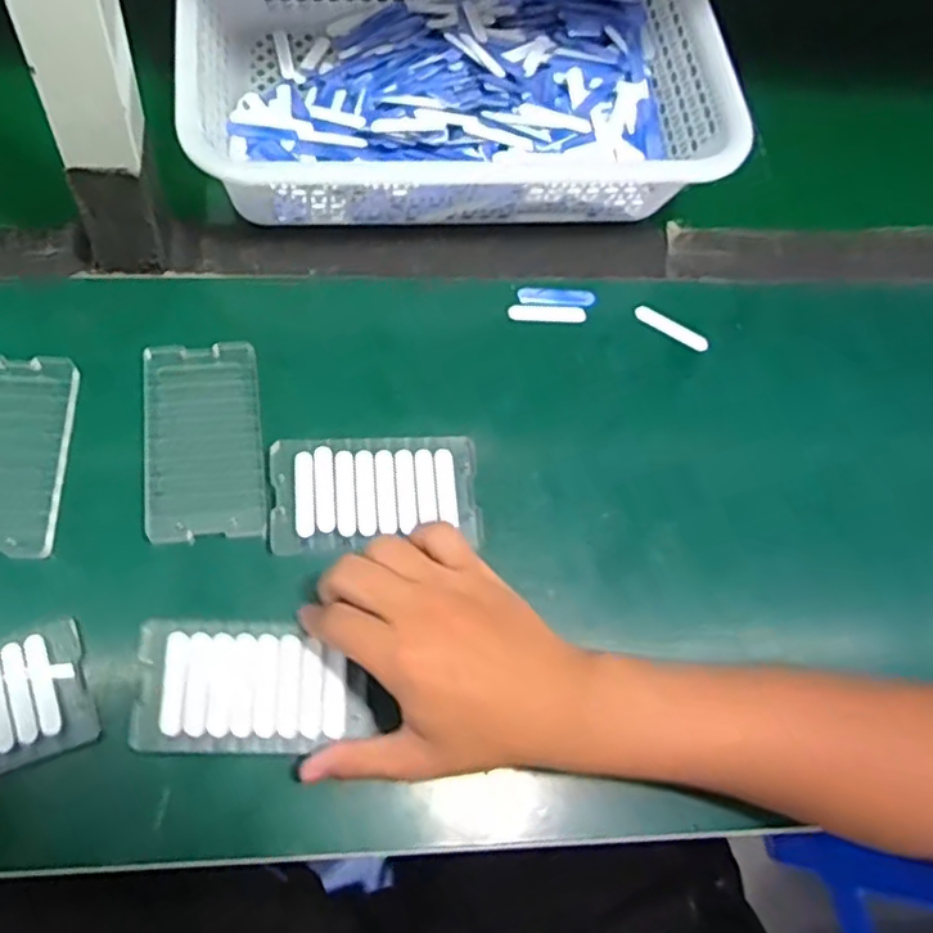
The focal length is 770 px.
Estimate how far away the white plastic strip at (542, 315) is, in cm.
51.5
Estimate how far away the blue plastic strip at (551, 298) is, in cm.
52.2
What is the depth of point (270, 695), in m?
0.405
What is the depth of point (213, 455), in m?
0.456
